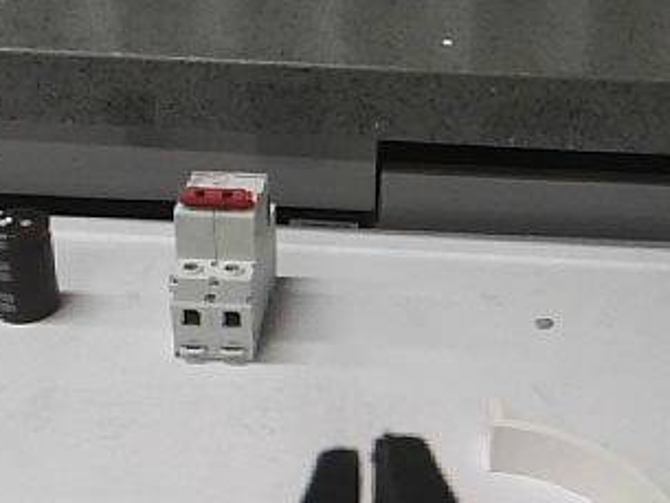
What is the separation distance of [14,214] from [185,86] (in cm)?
11.0

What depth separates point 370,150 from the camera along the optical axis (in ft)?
1.888

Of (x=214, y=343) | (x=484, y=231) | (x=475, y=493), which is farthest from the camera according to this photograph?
(x=484, y=231)

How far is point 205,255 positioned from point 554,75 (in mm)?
202

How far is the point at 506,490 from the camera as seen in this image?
1.337ft

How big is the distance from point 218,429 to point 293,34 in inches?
9.66

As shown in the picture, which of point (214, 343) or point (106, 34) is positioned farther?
point (106, 34)

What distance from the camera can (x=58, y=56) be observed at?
0.552 m

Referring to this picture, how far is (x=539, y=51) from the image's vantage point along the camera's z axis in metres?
0.573

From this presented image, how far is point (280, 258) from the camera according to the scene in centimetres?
57.1

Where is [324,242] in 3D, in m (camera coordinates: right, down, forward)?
(-0.006, -0.005, 0.586)

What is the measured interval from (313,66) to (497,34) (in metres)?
0.119

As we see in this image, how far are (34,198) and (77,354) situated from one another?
15.2cm

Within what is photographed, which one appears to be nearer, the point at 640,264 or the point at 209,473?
the point at 209,473

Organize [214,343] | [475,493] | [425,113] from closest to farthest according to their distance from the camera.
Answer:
1. [475,493]
2. [214,343]
3. [425,113]

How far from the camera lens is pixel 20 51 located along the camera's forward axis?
21.77 inches

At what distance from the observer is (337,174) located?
58.5 centimetres

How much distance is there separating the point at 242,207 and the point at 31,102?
163 mm

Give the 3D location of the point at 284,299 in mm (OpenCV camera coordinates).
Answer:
(-25, 24, 532)

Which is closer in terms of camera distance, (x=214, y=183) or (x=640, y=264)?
(x=214, y=183)

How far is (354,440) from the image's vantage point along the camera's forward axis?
43.4cm

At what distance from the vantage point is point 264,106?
55.8cm

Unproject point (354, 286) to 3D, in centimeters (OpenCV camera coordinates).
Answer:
(1.0, 1.8, 54.3)
